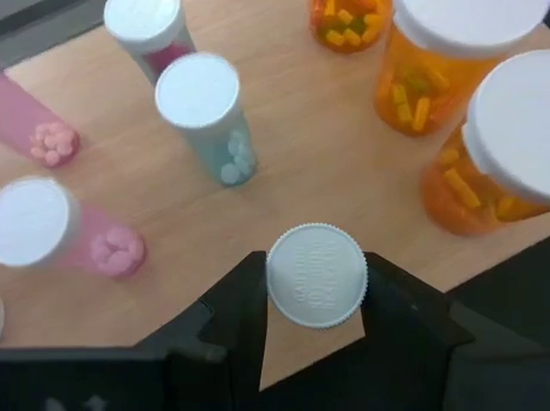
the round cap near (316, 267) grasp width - 2.4 cm
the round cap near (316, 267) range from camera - 9.1 cm
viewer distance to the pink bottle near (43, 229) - 10.6 cm
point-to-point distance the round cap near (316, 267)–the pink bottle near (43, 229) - 7.6 cm
